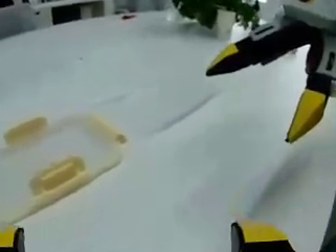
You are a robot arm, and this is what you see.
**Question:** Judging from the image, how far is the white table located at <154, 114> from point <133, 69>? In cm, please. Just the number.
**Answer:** 17.8

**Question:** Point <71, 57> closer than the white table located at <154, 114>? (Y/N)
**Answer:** N

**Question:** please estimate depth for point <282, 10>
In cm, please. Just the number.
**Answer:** 21.9

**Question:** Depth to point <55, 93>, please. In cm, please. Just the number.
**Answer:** 36.1

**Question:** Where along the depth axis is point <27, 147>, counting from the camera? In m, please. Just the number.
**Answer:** 0.243

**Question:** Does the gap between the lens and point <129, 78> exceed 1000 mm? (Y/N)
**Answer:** N

